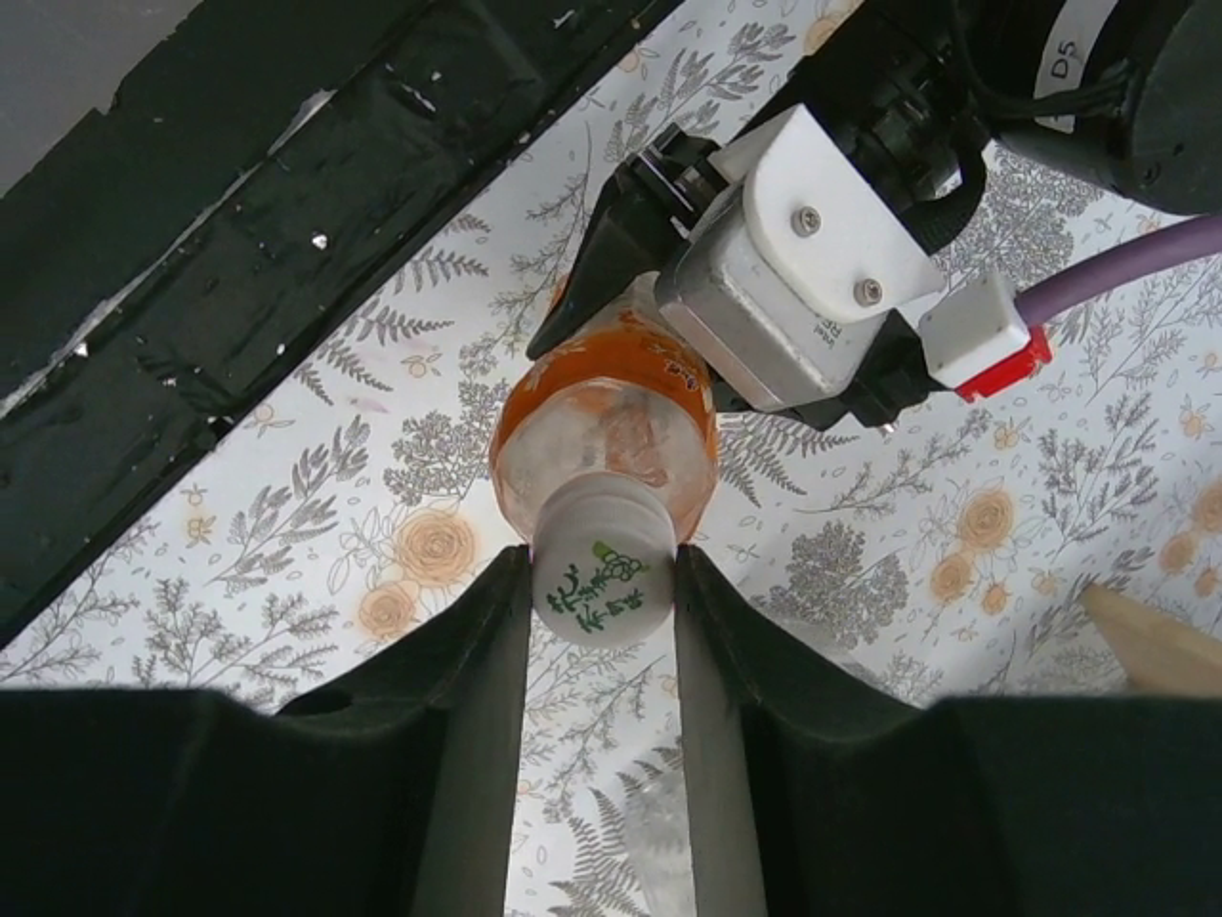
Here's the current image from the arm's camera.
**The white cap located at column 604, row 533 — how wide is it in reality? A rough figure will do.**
27 millimeters.

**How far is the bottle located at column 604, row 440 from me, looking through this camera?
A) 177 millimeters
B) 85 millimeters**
A

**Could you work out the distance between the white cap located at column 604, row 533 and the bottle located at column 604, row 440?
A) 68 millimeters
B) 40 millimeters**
B

